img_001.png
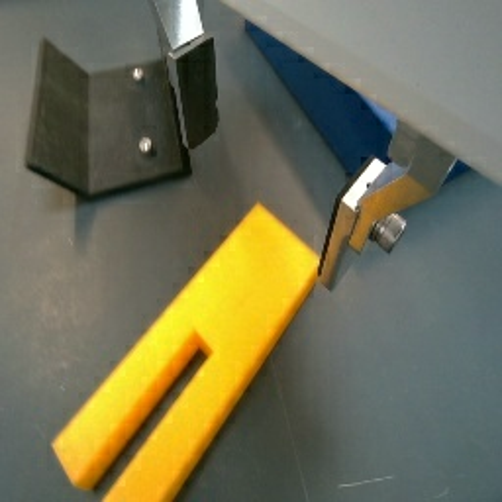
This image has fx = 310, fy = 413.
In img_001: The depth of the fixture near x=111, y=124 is 257 millimetres.
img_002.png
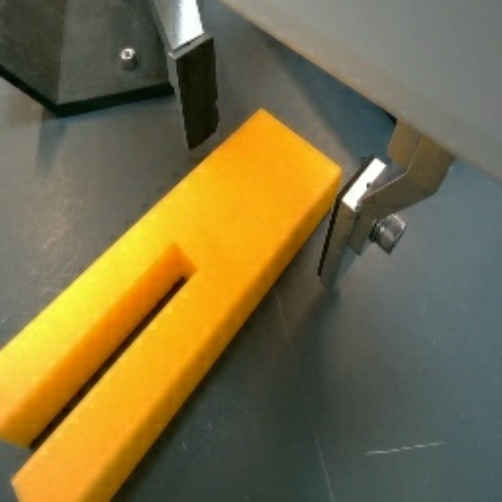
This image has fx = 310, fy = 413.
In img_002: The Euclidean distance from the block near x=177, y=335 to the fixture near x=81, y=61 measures 176 millimetres.
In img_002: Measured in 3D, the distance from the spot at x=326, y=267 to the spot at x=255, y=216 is 34 millimetres.
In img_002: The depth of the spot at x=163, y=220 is 130 millimetres.
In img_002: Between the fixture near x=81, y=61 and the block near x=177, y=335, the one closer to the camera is the block.
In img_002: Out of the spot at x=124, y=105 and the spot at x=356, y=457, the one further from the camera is the spot at x=124, y=105.
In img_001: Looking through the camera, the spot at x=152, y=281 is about 201 millimetres away.
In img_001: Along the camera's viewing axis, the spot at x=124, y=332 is 186 millimetres out.
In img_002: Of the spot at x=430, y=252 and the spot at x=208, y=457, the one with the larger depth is the spot at x=430, y=252.
